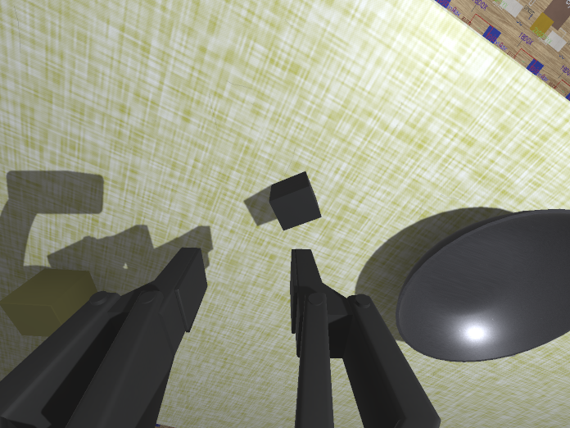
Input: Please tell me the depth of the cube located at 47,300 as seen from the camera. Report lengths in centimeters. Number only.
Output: 20.7
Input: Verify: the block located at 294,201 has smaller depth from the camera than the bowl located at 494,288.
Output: yes
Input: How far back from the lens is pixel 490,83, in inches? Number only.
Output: 6.4
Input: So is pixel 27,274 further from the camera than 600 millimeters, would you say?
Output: no
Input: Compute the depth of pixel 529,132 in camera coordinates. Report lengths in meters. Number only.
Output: 0.178
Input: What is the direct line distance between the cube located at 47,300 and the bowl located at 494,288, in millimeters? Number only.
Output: 442
